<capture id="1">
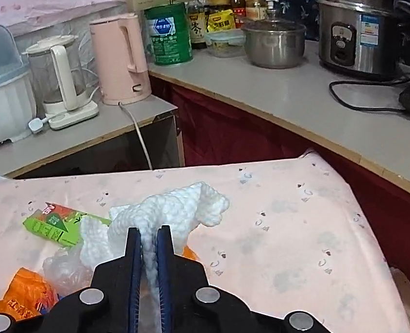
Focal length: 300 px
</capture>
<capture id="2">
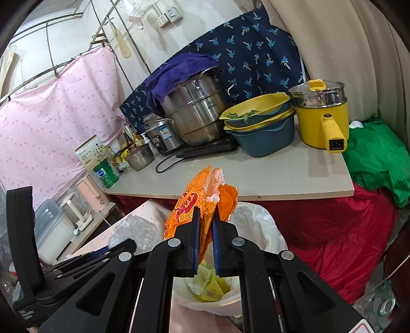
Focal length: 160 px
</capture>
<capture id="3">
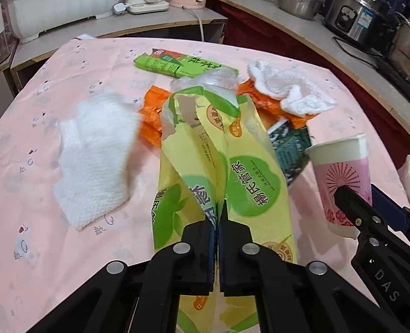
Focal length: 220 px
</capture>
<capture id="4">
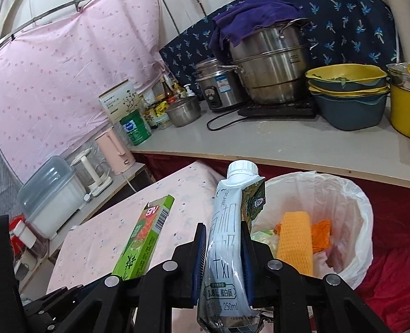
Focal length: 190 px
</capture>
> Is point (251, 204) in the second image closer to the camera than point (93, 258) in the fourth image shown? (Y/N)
Y
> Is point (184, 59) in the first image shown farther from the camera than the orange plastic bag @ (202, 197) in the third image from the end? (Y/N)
Y
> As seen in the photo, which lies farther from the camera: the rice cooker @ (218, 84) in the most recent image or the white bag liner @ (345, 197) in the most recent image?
rice cooker
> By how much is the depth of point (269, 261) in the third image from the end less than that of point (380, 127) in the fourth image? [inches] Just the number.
10.5
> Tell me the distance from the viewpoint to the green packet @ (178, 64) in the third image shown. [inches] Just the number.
12.0
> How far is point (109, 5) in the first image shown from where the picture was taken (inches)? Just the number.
33.9
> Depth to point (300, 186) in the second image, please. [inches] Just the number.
11.4
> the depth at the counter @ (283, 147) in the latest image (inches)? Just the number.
17.1
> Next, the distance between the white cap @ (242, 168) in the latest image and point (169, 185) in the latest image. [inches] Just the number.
17.3
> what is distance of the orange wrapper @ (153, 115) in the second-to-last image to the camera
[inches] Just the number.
8.7
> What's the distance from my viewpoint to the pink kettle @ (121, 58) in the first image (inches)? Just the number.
28.7
